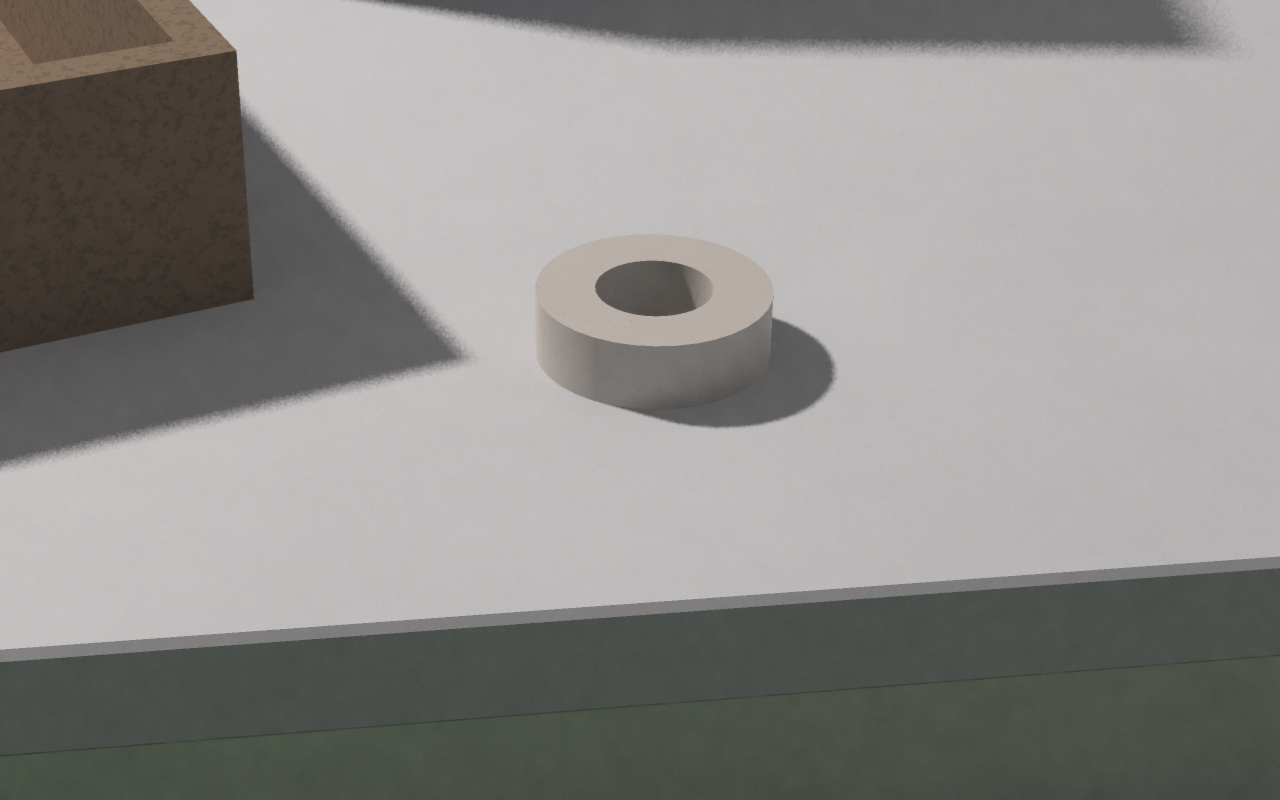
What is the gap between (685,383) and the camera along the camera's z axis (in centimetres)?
63.9

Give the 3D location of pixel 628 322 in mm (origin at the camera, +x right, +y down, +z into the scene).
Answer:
(-3, -20, 643)

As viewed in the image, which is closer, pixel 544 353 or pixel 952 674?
pixel 952 674

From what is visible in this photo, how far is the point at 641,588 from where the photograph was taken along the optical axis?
1.876 ft

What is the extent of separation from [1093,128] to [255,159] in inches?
10.68

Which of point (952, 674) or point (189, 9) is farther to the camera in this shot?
point (189, 9)

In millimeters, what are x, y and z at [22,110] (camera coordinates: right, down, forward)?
(-159, -75, 632)

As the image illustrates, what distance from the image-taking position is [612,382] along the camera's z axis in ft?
2.100

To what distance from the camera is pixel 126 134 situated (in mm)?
649

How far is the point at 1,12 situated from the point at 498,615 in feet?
1.289

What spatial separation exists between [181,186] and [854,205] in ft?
0.683

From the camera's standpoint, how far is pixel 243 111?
0.801 meters

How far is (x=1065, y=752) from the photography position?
1781mm

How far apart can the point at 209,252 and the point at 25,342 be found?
0.055 meters

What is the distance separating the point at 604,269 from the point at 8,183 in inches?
6.27

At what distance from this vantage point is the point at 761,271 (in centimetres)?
66.9

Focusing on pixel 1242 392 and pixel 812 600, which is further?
pixel 1242 392

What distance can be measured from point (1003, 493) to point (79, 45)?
330 millimetres

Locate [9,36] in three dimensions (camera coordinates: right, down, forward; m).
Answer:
(-0.217, -0.125, 0.845)

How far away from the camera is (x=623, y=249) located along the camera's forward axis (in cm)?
67.9

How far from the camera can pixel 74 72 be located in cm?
63.8
